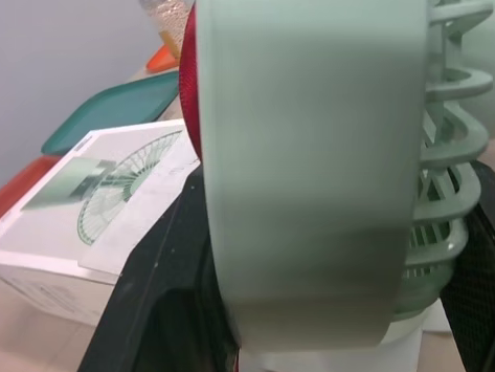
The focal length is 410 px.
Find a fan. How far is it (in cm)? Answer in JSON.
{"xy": [118, 186], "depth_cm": 29.9}
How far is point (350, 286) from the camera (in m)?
0.061
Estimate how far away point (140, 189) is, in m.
0.262
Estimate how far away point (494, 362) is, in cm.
6.3
